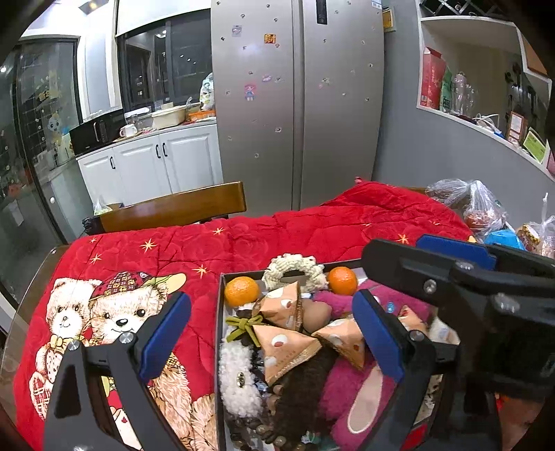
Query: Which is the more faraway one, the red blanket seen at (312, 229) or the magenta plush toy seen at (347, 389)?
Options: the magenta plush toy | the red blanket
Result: the red blanket
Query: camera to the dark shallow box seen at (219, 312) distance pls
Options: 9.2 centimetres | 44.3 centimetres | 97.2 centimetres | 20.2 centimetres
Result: 20.2 centimetres
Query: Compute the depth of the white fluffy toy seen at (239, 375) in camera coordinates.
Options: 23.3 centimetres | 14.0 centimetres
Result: 14.0 centimetres
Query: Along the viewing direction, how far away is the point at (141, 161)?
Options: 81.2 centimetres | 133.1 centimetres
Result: 133.1 centimetres
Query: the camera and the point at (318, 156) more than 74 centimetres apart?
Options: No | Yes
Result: Yes
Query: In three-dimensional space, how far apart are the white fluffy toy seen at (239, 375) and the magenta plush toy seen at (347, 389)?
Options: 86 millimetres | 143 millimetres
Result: 86 millimetres
